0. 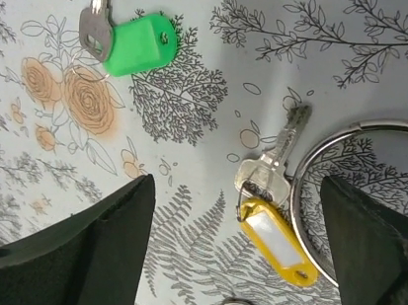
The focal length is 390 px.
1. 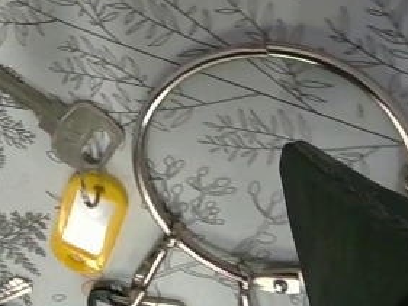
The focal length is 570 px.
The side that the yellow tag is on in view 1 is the left.
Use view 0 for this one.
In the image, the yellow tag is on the right.
